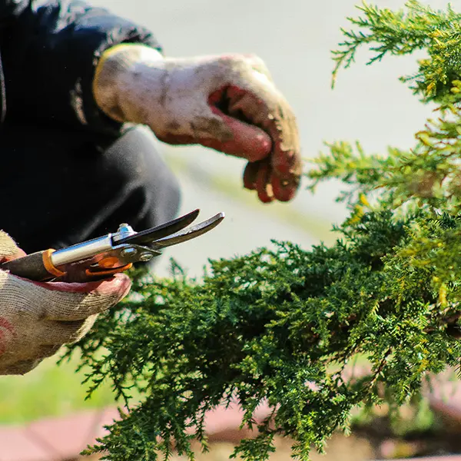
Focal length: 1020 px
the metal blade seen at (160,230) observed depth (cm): 72
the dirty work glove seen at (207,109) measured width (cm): 8
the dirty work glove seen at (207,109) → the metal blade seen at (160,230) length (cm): 19
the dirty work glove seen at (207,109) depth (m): 0.88
